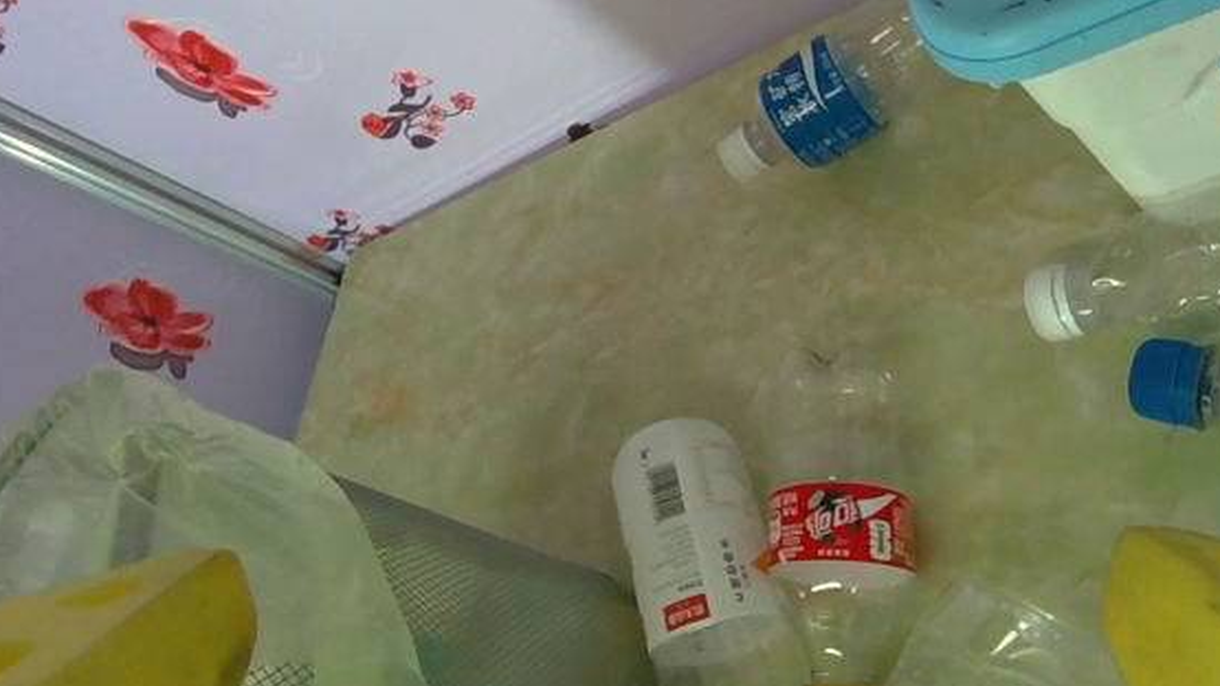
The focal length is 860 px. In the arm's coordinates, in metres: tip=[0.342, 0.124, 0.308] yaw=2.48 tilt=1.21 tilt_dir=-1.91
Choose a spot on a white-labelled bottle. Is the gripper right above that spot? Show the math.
White-labelled bottle: at (697, 550)
Where the gripper would land: below the picture
Gap right in the picture ~ -0.175 m
Gap up in the picture ~ 0.097 m
Picture right, in the arm's axes = (cos(yaw), sin(yaw)) = (cos(2.48), sin(2.48)) = (-0.789, 0.614)
Picture up, in the arm's axes = (-sin(yaw), cos(yaw)) = (-0.614, -0.789)
Move = gap right * picture right + gap up * picture up = -0.175 * (-0.789, 0.614) + 0.097 * (-0.614, -0.789) = (0.079, -0.184) m
New position = tip + move = (0.342, 0.124) + (0.079, -0.184) = (0.421, -0.060) m
Distance to move = sqrt(0.079**2 + (-0.184)**2) = 0.200 m
Lined up (within 0.02 m)? 0.200 >= 0.02, so no
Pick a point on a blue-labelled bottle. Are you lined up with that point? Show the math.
Blue-labelled bottle: at (818, 106)
Where the gripper would land: below the picture
Gap right in the picture ~ -0.081 m
Gap up in the picture ~ 0.314 m
Picture right, in the arm's axes = (cos(yaw), sin(yaw)) = (cos(2.48), sin(2.48)) = (-0.789, 0.614)
Picture up, in the arm's axes = (-sin(yaw), cos(yaw)) = (-0.614, -0.789)
Move = gap right * picture right + gap up * picture up = -0.081 * (-0.789, 0.614) + 0.314 * (-0.614, -0.789) = (-0.129, -0.297) m
New position = tip + move = (0.342, 0.124) + (-0.129, -0.297) = (0.213, -0.173) m
Distance to move = sqrt((-0.129)**2 + (-0.297)**2) = 0.324 m
Lined up (within 0.02 m)? 0.324 >= 0.02, so no
